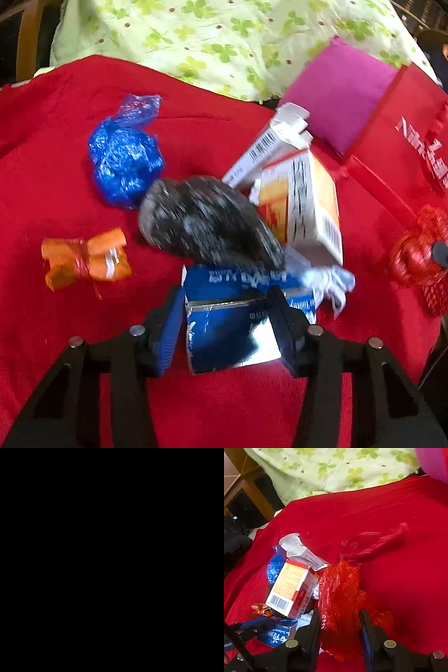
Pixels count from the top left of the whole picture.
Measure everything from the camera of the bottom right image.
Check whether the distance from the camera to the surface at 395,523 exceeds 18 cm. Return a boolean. true
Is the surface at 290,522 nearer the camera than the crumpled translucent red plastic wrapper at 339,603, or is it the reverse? The crumpled translucent red plastic wrapper at 339,603 is closest.
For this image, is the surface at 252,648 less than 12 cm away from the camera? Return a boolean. false
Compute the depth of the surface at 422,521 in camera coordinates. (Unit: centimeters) 29.8 cm.
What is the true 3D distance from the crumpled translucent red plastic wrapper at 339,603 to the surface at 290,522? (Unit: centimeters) It comes to 58.9 cm.
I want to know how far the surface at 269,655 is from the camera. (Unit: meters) About 0.067 m.
